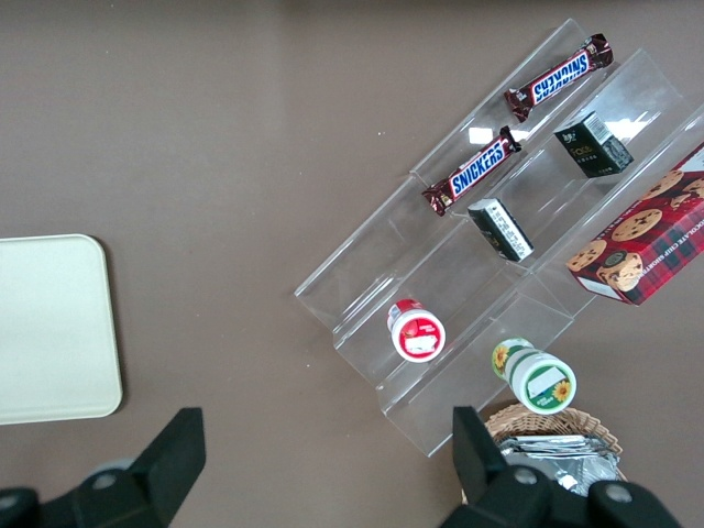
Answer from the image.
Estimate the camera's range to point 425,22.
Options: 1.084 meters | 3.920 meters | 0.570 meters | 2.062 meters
0.570 meters
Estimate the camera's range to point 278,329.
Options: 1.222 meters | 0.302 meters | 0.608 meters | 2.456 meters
0.608 meters
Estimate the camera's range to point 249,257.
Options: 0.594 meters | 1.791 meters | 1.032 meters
0.594 meters
